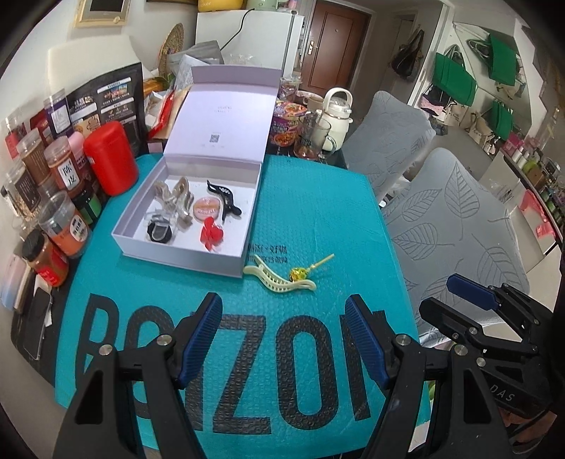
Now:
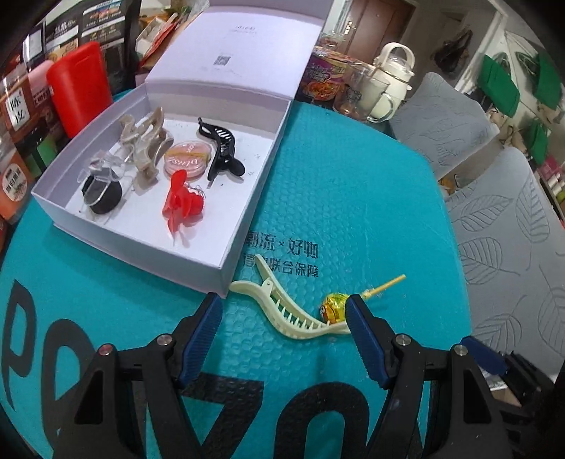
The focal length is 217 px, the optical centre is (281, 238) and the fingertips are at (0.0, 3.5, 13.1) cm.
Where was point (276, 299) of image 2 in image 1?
[266, 273]
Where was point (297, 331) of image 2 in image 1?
[278, 286]
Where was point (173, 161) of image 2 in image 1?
[200, 211]
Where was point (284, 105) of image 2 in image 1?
[257, 166]
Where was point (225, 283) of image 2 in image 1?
[241, 267]
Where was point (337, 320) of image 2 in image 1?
[297, 279]
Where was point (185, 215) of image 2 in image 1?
[214, 240]
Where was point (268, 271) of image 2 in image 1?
[261, 261]
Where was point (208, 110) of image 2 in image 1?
[210, 173]
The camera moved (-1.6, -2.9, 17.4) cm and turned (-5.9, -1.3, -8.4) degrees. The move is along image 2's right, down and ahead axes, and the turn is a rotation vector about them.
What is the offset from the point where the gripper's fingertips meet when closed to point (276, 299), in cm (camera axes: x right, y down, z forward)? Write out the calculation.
Match in image 1: (266, 273)
Lens distortion: small
Without the rotation = (266, 273) rotated by (5.9, 1.3, 8.4) degrees = (268, 248)
Shift in y = 248 - 299 = -51 px
Pixels from centre = 248 - 238 = 10 px
Depth = (focal length × move down - pixels from centre × move ahead) / shift = (217 × (-2.9) - 10 × 17.4) / (-51) = (-629.3 - 174) / (-51) = -803.3 / (-51) = 15.8 cm
Right of the camera = (x - centre x) × depth / focal length = (276 - 281) × 15.8 / 217 = -0.4 cm
Down from the camera = (y - centre y) × depth / focal length = (299 - 238) × 15.8 / 217 = 4.4 cm
From the fingertips = (right, down, depth) - fingertips = (-0.4, 4.4, 15.8) - (0.0, 3.5, 13.1) = (-0.4, 0.9, 2.7) cm
Would the fingertips close on that exact spot? no
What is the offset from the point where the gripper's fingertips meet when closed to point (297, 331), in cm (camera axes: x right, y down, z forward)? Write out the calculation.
Match in image 1: (278, 286)
Lens distortion: small
Without the rotation = (278, 286) rotated by (5.9, 1.3, 8.4) degrees = (278, 262)
Shift in y = 262 - 331 = -69 px
Pixels from centre = 262 - 238 = 24 px
Depth = (focal length × move down - pixels from centre × move ahead) / shift = (217 × (-2.9) - 24 × 17.4) / (-69) = (-629.3 - 417.6) / (-69) = -1046.9 / (-69) = 15.2 cm
Right of the camera ≈ 1.2 cm
Down from the camera ≈ 6.9 cm
From the fingertips = (right, down, depth) - fingertips = (1.2, 6.9, 15.2) - (0.0, 3.5, 13.1) = (1.2, 3.4, 2.1) cm
Would the fingertips close on that exact spot? no
